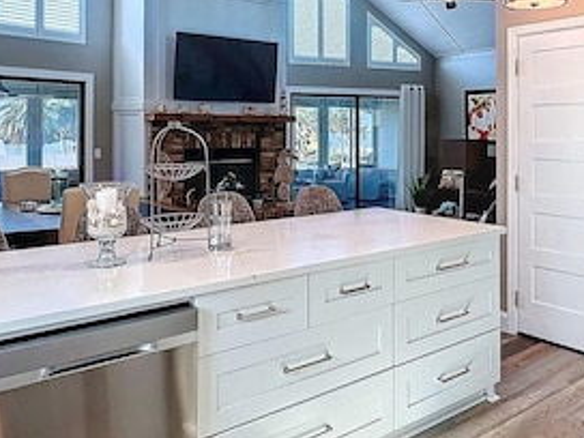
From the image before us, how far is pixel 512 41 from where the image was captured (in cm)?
400

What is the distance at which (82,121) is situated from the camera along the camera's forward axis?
7522mm

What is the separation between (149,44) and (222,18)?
42.5 inches

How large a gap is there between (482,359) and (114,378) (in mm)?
1932

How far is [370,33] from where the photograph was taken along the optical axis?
31.5 ft

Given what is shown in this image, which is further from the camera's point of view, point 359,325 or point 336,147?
point 336,147

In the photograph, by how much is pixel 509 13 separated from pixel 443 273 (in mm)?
2137

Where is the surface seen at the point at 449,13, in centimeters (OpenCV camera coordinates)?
(238, -309, 881)

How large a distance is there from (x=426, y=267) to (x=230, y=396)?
3.50ft

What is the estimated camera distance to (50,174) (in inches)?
276

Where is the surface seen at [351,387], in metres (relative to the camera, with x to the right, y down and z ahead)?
(0.25, 0.65, 2.59)

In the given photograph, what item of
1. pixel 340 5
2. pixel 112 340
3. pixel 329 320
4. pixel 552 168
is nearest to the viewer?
pixel 112 340

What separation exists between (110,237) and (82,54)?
5739 mm

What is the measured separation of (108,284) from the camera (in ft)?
6.91

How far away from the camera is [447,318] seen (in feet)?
9.67

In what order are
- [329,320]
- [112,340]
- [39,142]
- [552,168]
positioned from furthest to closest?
1. [39,142]
2. [552,168]
3. [329,320]
4. [112,340]

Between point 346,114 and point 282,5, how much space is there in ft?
7.61

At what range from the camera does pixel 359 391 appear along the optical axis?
103 inches

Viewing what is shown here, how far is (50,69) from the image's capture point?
719 cm

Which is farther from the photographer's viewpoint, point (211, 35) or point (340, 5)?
point (340, 5)

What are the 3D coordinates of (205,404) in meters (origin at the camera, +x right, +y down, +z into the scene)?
(-0.27, 0.59, 2.16)

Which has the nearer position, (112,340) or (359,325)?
(112,340)

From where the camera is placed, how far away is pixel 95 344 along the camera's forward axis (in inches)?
74.6
